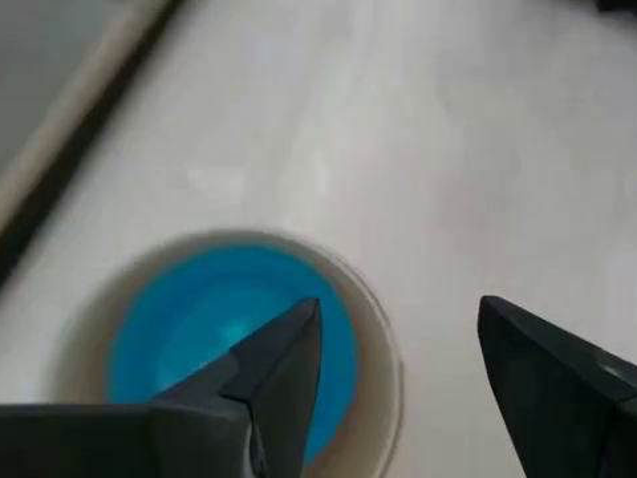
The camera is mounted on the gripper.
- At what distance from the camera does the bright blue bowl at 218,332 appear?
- 25.3 cm
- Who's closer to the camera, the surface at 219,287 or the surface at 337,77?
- the surface at 219,287
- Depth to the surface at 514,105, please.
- 40.1 cm
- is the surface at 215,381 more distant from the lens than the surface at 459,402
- no
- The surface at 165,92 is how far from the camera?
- 39.3 cm
